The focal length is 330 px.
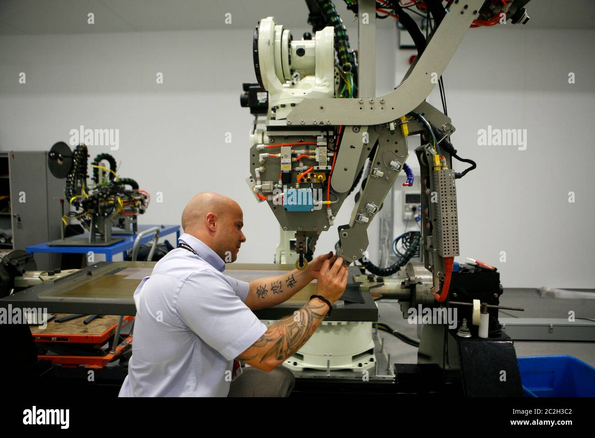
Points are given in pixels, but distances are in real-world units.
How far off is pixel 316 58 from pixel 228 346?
1296mm

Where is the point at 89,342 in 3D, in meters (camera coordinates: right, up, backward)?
(-1.62, -0.96, -2.60)

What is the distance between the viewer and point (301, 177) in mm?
1532

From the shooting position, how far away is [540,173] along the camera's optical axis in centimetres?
503

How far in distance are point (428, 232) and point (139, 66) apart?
5269mm

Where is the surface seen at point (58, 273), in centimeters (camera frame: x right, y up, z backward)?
(-155, -35, -216)

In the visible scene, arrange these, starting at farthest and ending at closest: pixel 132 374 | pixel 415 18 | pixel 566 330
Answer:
1. pixel 415 18
2. pixel 566 330
3. pixel 132 374

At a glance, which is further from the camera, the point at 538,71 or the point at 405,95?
the point at 538,71

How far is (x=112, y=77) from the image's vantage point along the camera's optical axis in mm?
5215

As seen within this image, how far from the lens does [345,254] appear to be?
1.59m

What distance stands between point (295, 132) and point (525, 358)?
7.13 ft

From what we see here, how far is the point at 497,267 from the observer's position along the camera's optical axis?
5.16 metres

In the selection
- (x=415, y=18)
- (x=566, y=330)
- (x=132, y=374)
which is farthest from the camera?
(x=415, y=18)

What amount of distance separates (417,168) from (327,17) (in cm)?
309

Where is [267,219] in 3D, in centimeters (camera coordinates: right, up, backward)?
(-48, -1, -536)

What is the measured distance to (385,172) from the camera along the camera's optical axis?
5.08 ft

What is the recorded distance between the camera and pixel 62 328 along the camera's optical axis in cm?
269

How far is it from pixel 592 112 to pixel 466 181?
6.80ft

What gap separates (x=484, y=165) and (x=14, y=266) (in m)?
5.54

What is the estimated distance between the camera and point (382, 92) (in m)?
5.05

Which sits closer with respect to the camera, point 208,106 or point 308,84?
point 308,84

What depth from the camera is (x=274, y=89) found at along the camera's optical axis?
61.7 inches
